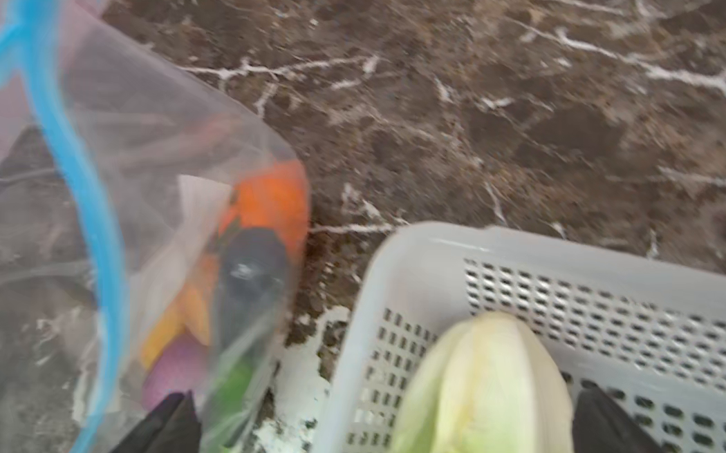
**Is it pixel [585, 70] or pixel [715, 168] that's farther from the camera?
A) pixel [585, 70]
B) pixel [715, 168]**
A

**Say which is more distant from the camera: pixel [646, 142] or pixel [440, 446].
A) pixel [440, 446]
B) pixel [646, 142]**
B

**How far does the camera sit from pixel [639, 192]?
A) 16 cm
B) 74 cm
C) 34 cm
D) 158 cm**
C

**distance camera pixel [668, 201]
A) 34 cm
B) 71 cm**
A

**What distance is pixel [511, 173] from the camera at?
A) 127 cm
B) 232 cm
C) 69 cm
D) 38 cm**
D

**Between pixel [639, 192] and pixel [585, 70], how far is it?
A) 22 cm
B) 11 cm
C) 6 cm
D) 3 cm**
B

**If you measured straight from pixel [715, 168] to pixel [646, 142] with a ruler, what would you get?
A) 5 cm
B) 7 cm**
A

